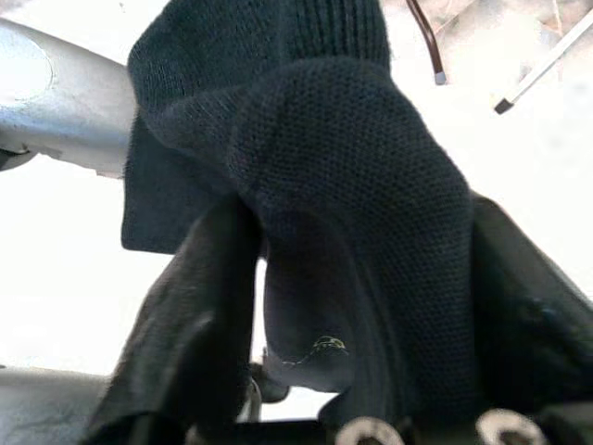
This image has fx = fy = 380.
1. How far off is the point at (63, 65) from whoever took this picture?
22.0 centimeters
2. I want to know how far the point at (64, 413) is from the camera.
21.0 centimeters
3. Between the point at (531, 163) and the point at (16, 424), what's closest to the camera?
The point at (16, 424)
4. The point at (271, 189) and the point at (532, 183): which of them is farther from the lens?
The point at (532, 183)
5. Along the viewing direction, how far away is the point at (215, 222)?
7.5 centimeters
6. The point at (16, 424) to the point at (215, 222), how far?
21.3 centimeters
